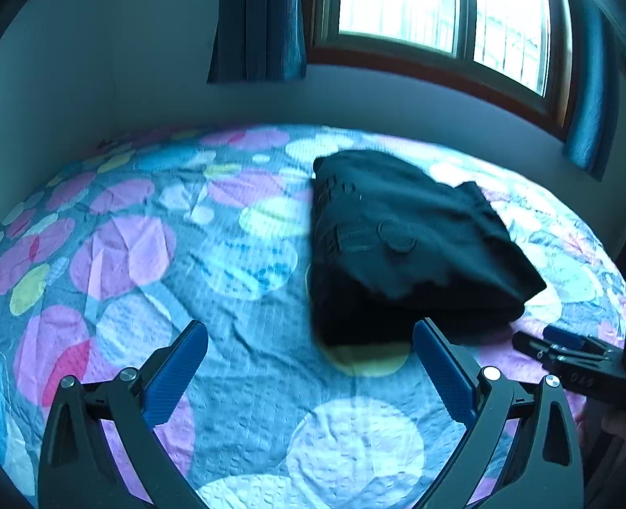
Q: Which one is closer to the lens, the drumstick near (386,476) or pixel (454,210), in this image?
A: The camera can't see the drumstick from here.
Q: I want to know how far pixel (285,323) is from the camera.
A: 204mm
Q: depth from camera for pixel (405,323)
A: 193mm
Q: Where in the image do you see the black garment, and how far from the camera (in mm)?
A: (409,240), 199mm
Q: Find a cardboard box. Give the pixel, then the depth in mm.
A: No cardboard box in view, so I can't say.
